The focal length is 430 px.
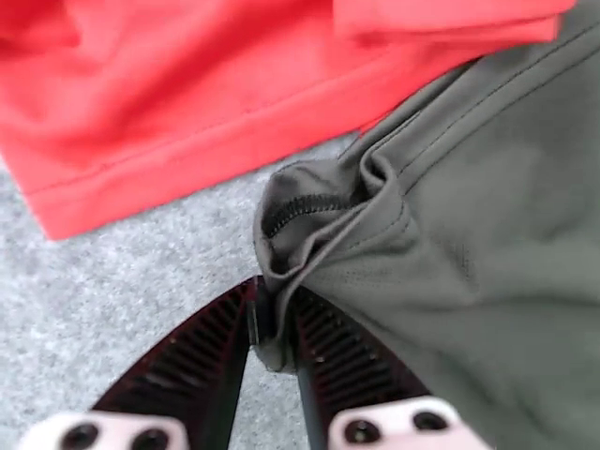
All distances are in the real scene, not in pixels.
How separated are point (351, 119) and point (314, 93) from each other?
0.047 feet

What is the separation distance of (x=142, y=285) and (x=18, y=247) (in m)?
0.045

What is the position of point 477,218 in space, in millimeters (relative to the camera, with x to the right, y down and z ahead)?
(61, 0, 139)

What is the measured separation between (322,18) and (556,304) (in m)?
0.122

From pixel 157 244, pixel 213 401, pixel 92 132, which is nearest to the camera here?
pixel 213 401

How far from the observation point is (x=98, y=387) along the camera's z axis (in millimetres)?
172

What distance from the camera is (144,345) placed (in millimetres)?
167

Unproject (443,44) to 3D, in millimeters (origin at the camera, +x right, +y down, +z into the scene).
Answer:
(42, -47, 116)

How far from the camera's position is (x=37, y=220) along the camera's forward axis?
0.137 meters

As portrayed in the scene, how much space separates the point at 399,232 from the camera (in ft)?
0.446

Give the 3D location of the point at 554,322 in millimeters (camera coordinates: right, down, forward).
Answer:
(93, 36, 150)

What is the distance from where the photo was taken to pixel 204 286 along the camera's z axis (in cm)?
16.0

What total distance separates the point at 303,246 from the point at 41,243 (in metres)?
0.093

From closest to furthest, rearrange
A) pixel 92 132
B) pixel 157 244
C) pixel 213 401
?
1. pixel 213 401
2. pixel 92 132
3. pixel 157 244

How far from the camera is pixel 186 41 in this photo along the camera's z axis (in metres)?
0.104

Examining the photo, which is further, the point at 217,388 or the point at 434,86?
the point at 434,86

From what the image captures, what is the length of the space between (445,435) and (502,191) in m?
0.089

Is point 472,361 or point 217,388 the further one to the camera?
point 472,361

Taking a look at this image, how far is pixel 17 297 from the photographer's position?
6.23 inches

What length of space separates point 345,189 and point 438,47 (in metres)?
0.048

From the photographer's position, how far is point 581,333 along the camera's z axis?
15.0cm

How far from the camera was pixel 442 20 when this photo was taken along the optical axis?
10.0 cm
